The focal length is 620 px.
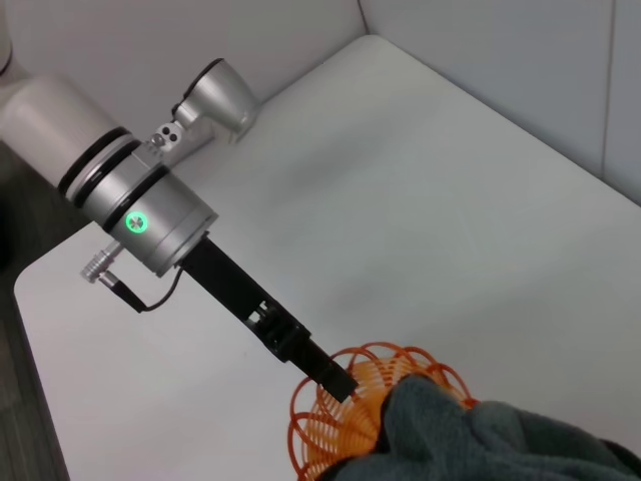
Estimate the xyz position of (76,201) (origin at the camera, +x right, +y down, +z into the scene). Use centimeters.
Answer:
(-12.2, -1.7, 33.5)

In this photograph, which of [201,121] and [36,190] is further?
[36,190]

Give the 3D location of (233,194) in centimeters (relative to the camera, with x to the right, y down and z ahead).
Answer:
(-7.2, -4.0, 64.0)

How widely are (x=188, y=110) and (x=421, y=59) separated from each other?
40.2cm

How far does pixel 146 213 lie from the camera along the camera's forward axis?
332 millimetres

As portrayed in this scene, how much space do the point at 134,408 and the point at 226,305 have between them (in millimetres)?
254

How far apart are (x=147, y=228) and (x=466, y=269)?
289 mm

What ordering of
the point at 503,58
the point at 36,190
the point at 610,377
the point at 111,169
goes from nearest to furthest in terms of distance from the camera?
the point at 111,169 → the point at 610,377 → the point at 503,58 → the point at 36,190

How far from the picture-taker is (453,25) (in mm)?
578

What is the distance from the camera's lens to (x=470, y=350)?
487 millimetres

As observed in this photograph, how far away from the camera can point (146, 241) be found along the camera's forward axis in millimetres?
334

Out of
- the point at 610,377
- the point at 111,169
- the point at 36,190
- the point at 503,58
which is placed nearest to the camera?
the point at 111,169

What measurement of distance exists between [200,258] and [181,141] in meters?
0.07

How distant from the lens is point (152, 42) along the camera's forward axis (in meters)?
0.62

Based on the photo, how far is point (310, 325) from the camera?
0.54m

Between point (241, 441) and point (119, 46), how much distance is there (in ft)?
1.27

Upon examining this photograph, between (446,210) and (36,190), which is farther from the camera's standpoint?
(36,190)

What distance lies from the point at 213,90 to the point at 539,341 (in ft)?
1.01

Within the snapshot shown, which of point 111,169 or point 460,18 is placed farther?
point 460,18

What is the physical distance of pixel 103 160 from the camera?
32.7cm

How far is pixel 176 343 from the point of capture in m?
0.56

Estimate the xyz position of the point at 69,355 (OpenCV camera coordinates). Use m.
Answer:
(-0.221, 0.115, 0.592)

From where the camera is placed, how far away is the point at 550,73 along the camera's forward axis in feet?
1.67
